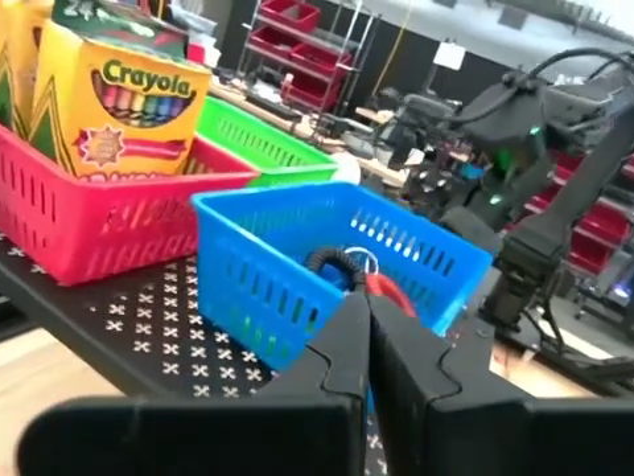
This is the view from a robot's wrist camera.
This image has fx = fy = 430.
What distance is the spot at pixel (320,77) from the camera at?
4.656 metres
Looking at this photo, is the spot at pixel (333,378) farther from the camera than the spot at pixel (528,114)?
No
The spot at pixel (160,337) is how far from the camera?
0.181 metres
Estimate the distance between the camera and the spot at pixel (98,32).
0.193 metres
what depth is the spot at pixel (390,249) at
0.287 metres
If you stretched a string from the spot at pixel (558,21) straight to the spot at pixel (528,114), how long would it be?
4.605 metres
